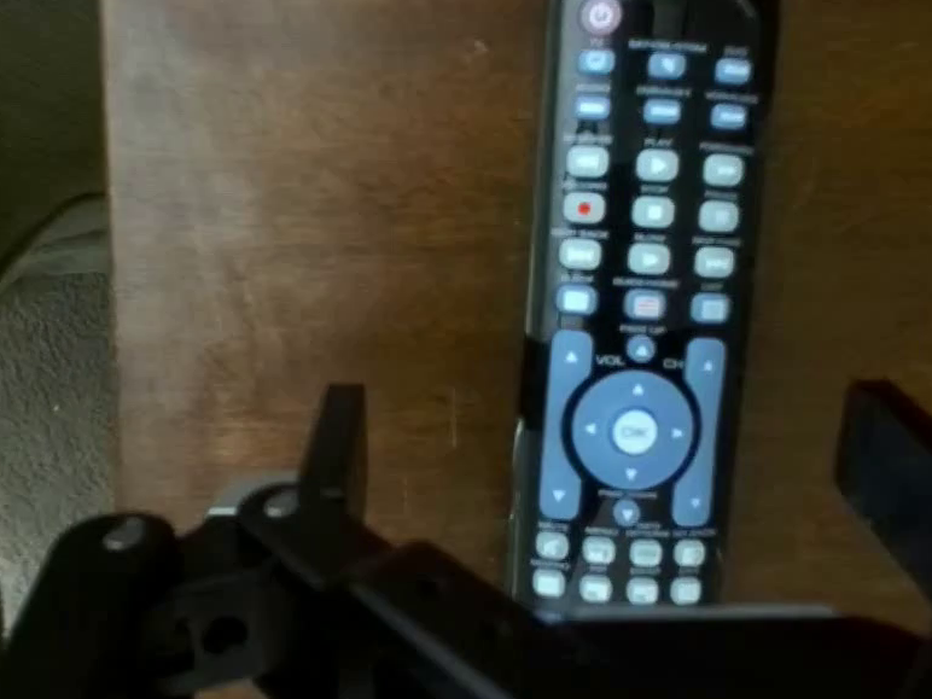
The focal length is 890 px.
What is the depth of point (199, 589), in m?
0.110
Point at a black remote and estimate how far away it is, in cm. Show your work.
Position in the image: (663, 16)
Edge pixels: (530, 277), (750, 295)
Size in pixels = sqrt((750 - 530)^2 + (295 - 277)^2) = 221 px
Physical size: about 4.9 cm
Distance = focal length * physical size / size in pixels = 890 * 4.9 / 221 = 19.7 cm
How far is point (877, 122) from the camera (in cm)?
21.6
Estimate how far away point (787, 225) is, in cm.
21.9
